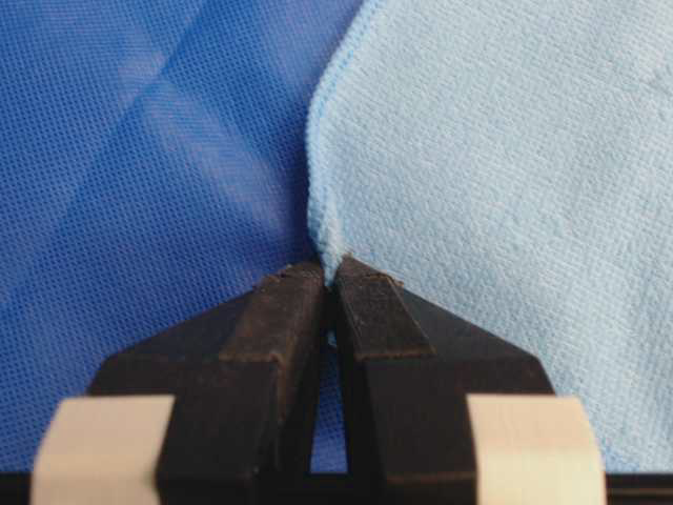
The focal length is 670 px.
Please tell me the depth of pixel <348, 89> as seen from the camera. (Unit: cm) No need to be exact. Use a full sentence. Pixel <348, 89> appears at a camera distance of 17 centimetres.
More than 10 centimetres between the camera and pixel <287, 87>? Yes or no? Yes.
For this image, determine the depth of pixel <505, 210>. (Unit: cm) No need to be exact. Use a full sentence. The camera sees pixel <505, 210> at a depth of 16 centimetres.
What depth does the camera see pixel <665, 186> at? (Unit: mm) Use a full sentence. Looking through the camera, pixel <665, 186> is about 162 millimetres away.
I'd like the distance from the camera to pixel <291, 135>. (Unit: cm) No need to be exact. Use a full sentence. Pixel <291, 135> appears at a camera distance of 16 centimetres.
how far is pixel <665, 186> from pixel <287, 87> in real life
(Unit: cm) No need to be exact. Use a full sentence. The distance of pixel <287, 87> from pixel <665, 186> is about 10 centimetres.
